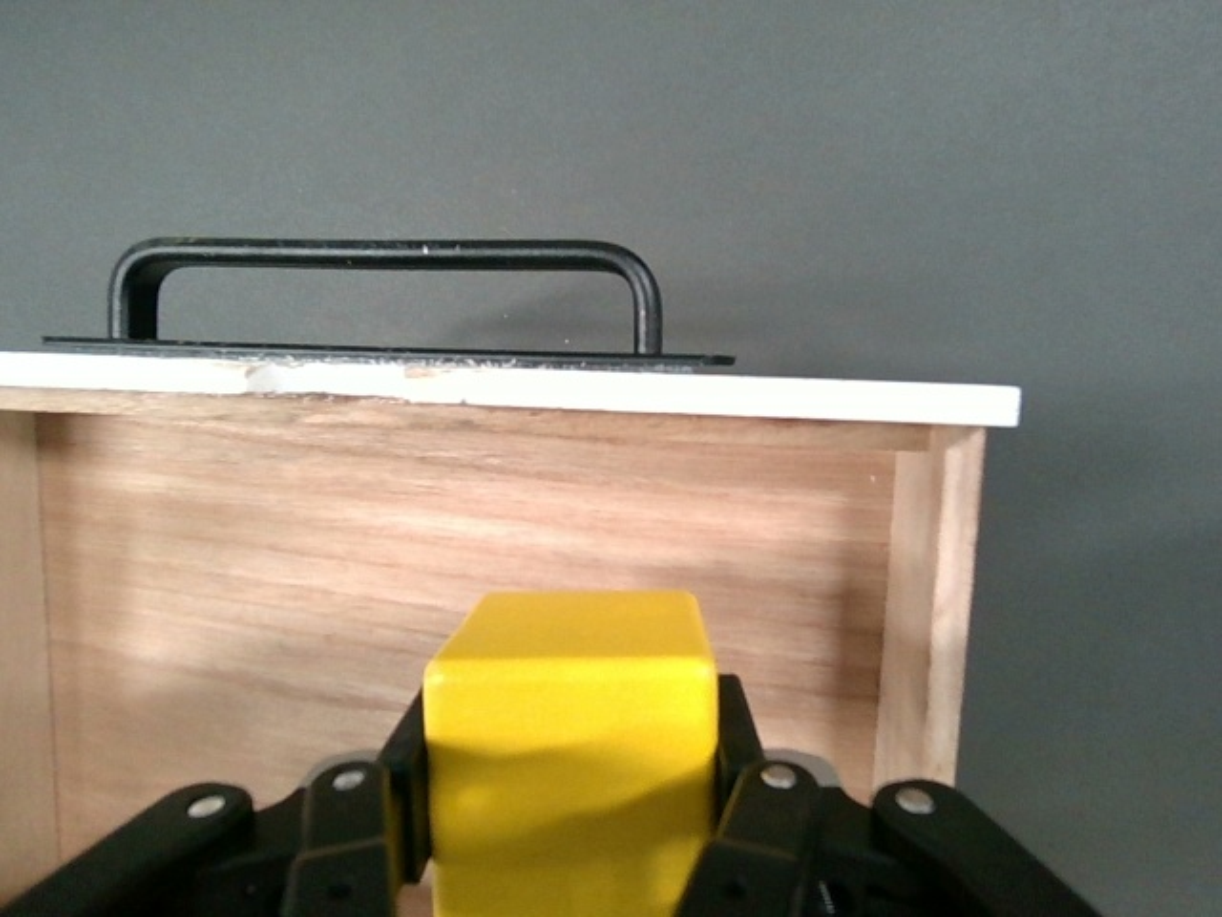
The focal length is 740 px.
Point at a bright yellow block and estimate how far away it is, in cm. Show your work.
Location: (569, 702)
Opposite edges: (428, 754), (713, 754)
Apparent span = 713 - 428 = 285 px
Real span ~ 4.8 cm
Depth = focal length * real span / apparent span = 740 * 4.8 / 285 = 12.5 cm
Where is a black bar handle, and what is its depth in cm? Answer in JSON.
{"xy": [155, 258], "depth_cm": 21.4}
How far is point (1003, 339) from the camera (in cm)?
32.3
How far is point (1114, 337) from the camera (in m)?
0.317
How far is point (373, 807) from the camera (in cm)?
10.9
